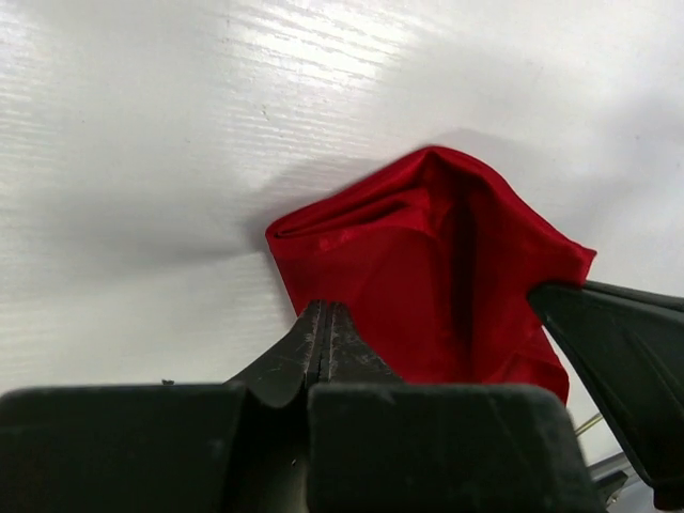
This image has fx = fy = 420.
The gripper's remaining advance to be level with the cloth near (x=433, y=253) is 44 mm.
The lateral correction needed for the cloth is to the right.
